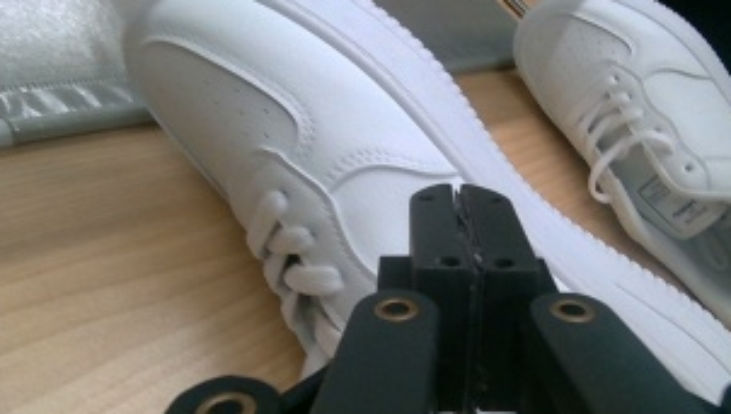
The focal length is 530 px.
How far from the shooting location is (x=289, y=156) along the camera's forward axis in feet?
0.582

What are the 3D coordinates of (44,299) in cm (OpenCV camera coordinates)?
(-11.2, 3.3, 19.5)

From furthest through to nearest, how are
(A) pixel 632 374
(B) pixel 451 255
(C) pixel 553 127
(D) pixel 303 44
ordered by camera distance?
(C) pixel 553 127 > (D) pixel 303 44 > (B) pixel 451 255 > (A) pixel 632 374

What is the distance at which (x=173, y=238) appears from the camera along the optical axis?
228 mm

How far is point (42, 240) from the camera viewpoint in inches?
8.21

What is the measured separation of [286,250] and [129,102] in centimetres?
13.1

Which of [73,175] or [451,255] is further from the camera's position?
[73,175]

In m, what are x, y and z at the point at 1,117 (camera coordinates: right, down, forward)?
(-0.147, -0.036, 0.232)

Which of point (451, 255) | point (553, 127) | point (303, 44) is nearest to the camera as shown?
point (451, 255)

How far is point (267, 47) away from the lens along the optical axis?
0.589 ft

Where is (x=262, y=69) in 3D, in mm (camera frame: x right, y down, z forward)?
(-33, -45, 179)

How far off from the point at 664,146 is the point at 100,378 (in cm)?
30.7

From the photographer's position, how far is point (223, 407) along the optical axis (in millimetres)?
64

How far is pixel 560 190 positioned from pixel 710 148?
96mm

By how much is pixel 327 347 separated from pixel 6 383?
3.98 inches

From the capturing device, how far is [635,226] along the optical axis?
1.113 ft

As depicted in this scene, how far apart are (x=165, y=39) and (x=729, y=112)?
1.067 feet

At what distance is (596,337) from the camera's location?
6.7 centimetres

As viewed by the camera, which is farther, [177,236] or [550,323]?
[177,236]

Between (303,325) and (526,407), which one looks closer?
(526,407)

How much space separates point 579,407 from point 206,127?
0.163 meters

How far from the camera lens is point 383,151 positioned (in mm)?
178

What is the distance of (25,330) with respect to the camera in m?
0.187
